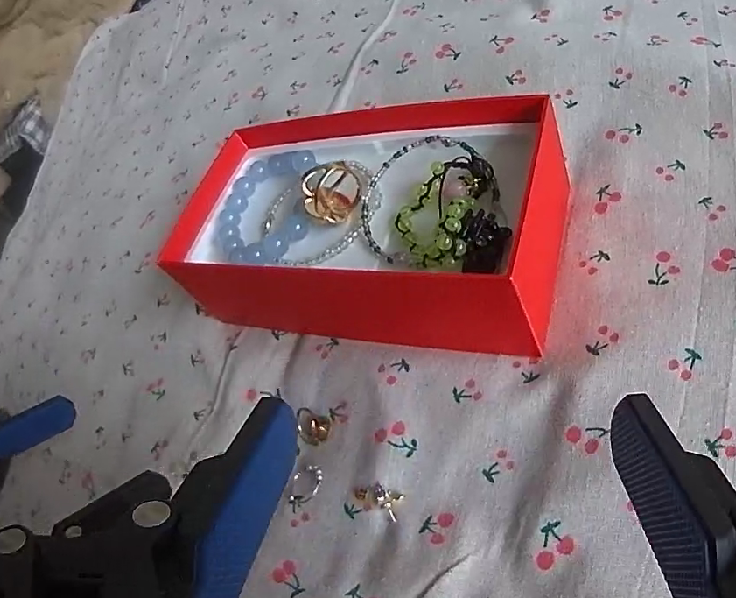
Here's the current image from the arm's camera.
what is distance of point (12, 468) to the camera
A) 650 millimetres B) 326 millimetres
B
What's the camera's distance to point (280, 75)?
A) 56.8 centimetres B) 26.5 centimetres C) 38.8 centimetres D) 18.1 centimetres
C
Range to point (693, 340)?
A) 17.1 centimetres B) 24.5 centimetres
A
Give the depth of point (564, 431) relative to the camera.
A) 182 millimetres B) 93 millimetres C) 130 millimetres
A
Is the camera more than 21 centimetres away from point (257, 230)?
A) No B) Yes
B
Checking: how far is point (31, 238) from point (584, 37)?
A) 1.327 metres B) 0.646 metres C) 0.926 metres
B
